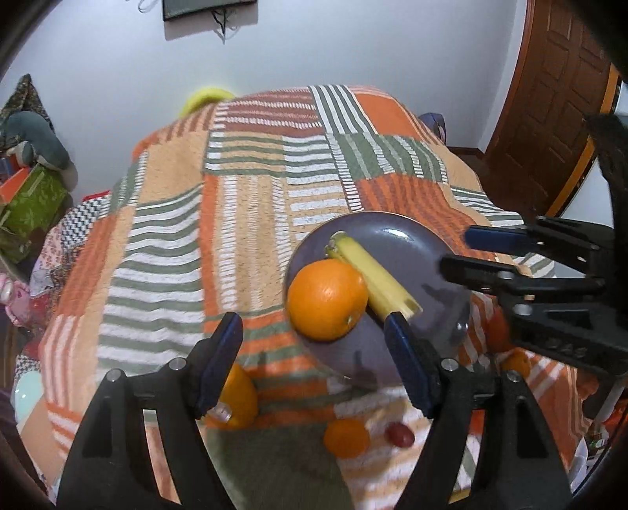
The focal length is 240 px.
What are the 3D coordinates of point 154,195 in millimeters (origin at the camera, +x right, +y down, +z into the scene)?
(-240, -86, 294)

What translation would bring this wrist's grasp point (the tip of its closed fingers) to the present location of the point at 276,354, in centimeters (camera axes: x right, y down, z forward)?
(-3.4, 5.5, 6.7)

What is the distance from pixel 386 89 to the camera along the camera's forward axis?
3.644ft

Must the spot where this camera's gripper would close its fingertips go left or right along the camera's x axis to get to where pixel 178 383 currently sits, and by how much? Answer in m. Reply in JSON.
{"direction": "left", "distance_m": 0.044}

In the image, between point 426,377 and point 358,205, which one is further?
point 358,205

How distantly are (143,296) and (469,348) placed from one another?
35.1cm

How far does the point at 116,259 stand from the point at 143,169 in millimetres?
170

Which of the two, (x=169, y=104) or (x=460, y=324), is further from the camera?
(x=169, y=104)

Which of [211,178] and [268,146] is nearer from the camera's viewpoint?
[211,178]

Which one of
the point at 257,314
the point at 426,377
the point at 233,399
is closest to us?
the point at 426,377

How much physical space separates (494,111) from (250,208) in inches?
87.97

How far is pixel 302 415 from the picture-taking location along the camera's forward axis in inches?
6.52

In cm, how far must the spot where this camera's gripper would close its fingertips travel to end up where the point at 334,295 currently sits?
4.6

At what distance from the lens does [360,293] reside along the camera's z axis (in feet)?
0.608

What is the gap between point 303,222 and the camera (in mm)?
299

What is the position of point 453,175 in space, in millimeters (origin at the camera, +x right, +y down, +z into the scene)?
(269, -152, 398)

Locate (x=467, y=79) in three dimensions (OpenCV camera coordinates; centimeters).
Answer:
(107.8, -122.6, 110.7)

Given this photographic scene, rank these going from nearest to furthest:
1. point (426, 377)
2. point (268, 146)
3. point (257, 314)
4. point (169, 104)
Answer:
point (426, 377)
point (257, 314)
point (268, 146)
point (169, 104)

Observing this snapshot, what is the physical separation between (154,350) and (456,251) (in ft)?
1.177

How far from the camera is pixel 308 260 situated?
24.3 cm

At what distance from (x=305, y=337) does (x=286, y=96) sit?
477 mm

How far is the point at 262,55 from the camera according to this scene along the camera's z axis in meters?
0.804

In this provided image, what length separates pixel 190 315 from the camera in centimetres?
22.2

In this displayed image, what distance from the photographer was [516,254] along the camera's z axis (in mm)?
124

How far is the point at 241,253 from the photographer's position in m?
0.249

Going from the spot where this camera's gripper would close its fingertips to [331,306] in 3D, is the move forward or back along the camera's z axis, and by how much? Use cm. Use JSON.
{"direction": "forward", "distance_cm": 4.1}
